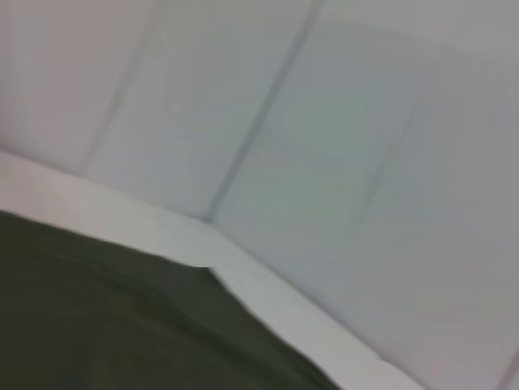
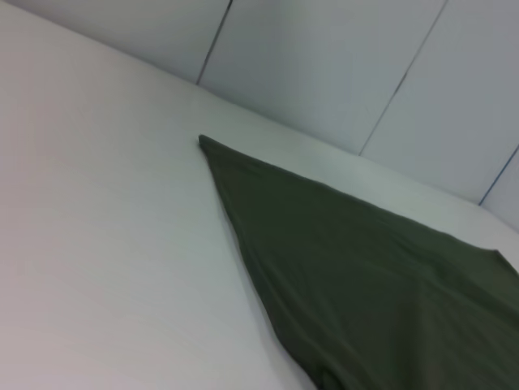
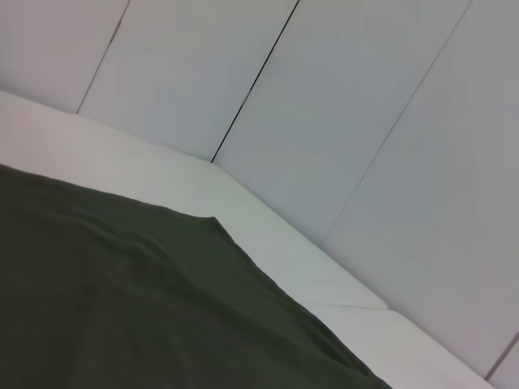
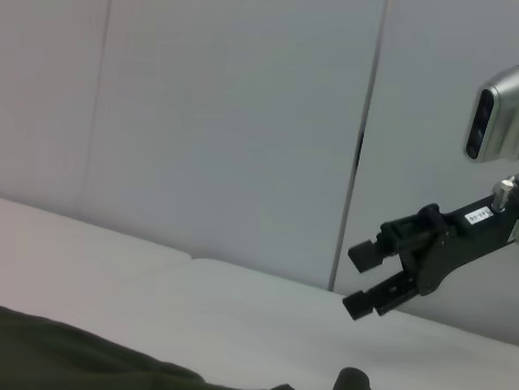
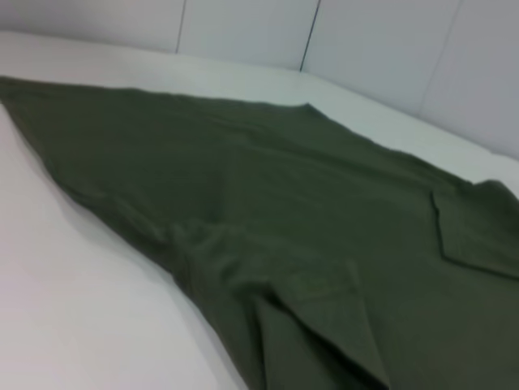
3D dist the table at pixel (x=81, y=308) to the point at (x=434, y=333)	22 centimetres
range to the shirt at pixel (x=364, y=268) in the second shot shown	48 centimetres
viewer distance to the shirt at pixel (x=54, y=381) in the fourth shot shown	48 centimetres
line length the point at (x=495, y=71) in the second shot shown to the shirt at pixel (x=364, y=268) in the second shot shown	82 centimetres
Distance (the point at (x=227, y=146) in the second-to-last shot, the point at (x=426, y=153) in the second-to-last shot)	26 centimetres
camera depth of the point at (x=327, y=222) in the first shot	111 centimetres
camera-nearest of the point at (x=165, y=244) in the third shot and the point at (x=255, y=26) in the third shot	the point at (x=165, y=244) in the third shot
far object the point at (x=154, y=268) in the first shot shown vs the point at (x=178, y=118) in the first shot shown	the point at (x=178, y=118) in the first shot shown
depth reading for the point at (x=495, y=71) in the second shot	109 centimetres
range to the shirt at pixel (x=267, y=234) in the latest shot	39 centimetres
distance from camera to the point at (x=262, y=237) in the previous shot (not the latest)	89 centimetres
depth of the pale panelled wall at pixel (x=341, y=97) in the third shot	107 centimetres
